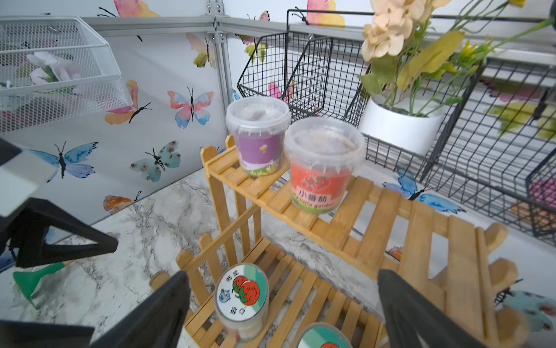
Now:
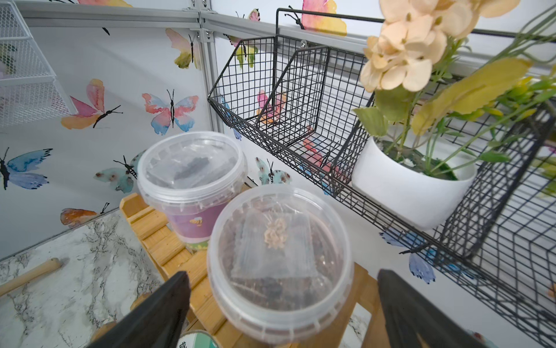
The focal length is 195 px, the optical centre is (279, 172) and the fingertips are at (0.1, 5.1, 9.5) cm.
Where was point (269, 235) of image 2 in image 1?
[316, 141]
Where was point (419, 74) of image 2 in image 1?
[397, 45]
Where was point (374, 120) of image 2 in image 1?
[371, 84]
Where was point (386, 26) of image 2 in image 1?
[375, 17]
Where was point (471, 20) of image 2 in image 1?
[424, 10]
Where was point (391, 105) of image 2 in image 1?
[382, 71]
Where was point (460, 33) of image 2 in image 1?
[419, 18]
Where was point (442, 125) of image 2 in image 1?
[417, 84]
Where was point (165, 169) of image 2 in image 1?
[240, 116]
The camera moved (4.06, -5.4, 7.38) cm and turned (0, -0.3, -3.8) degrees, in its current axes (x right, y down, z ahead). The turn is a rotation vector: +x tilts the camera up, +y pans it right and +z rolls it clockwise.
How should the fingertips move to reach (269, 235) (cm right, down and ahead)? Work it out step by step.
Match in image 1: (316, 141)
Lens distortion: small, but non-square pixels can throw off triangulation
Estimated depth ≈ 9.8 cm
Right of the camera ≈ -0.5 cm
Down from the camera ≈ 2.9 cm
From the fingertips = (right, down, depth) - fingertips = (-0.5, 2.9, 9.8) - (0.1, 5.1, 9.5) = (-0.6, -2.2, 0.3) cm
Would the fingertips close on that exact spot? maybe
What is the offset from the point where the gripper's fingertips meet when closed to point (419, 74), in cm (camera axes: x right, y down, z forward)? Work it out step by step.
Match in image 1: (397, 45)
Lens distortion: small, but non-square pixels can throw off triangulation
Estimated depth ≈ 11.5 cm
Right of the camera ≈ 8.3 cm
Down from the camera ≈ -5.4 cm
From the fingertips = (right, down, depth) - fingertips = (8.3, -5.4, 11.5) - (0.1, 5.1, 9.5) = (8.2, -10.5, 2.0) cm
Would the fingertips close on that exact spot? no
